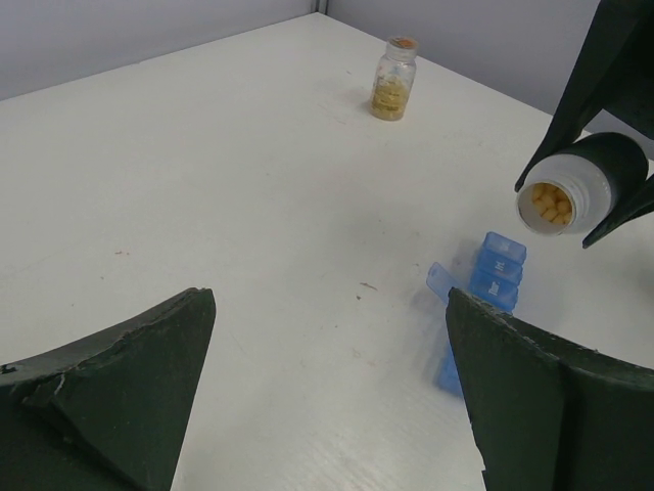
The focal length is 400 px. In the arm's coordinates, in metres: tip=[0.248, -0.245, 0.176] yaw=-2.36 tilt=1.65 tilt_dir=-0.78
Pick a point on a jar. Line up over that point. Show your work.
Jar: at (393, 79)
Going straight down, the gripper lands at: (297, 443)
Offset right in the picture ~ 0.089 m
Offset up in the picture ~ 0.423 m
Picture right, in the arm's axes = (cos(yaw), sin(yaw)) = (cos(-2.36), sin(-2.36)) = (-0.710, -0.704)
Picture up, in the arm's axes = (-sin(yaw), cos(yaw)) = (0.704, -0.710)
Move = offset right * picture right + offset up * picture up = 0.089 * (-0.710, -0.704) + 0.423 * (0.704, -0.710) = (0.235, -0.363) m
Target = tip + move = (0.248, -0.245) + (0.235, -0.363) = (0.483, -0.608) m
Length of the move = sqrt(0.235**2 + (-0.363)**2) = 0.432 m
Lined up before the move (within 0.02 m)? 0.432 >= 0.02, so no
